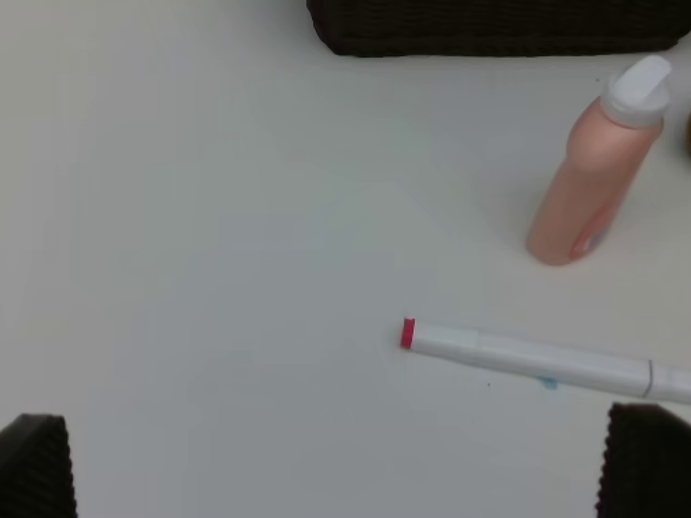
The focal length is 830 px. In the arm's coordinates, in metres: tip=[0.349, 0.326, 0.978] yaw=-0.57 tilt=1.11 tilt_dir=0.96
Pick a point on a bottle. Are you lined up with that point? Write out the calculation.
Bottle: pixel (594, 165)
Going straight down, the gripper lands: below the picture
Offset right in the picture ≈ 0.141 m
Offset up in the picture ≈ 0.216 m
Picture right, in the arm's axes = (cos(yaw), sin(yaw)) = (cos(-0.57), sin(-0.57)) = (0.842, -0.540)
Picture up, in the arm's axes = (-sin(yaw), cos(yaw)) = (0.540, 0.842)
Move = offset right × picture right + offset up × picture up = 0.141 × (0.842, -0.540) + 0.216 × (0.540, 0.842) = (0.235, 0.106) m
Goal = tip + move = (0.349, 0.326) + (0.235, 0.106) = (0.584, 0.432) m
Distance to move = √(0.235² + 0.106²) = 0.258 m
Lined up (within 0.02 m)? 0.258 ≥ 0.02, so no
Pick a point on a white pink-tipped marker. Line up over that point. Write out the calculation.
White pink-tipped marker: pixel (561, 362)
Going straight down, the gripper lands: below the picture
Offset right in the picture ≈ 0.140 m
Offset up in the picture ≈ 0.161 m
Picture right, in the arm's axes = (cos(yaw), sin(yaw)) = (cos(-0.57), sin(-0.57)) = (0.842, -0.540)
Picture up, in the arm's axes = (-sin(yaw), cos(yaw)) = (0.540, 0.842)
Move = offset right × picture right + offset up × picture up = 0.140 × (0.842, -0.540) + 0.161 × (0.540, 0.842) = (0.205, 0.060) m
Goal = tip + move = (0.349, 0.326) + (0.205, 0.060) = (0.554, 0.386) m
Distance to move = √(0.205² + 0.060²) = 0.214 m
Already lined up (within 0.02 m)? 0.214 ≥ 0.02, so no
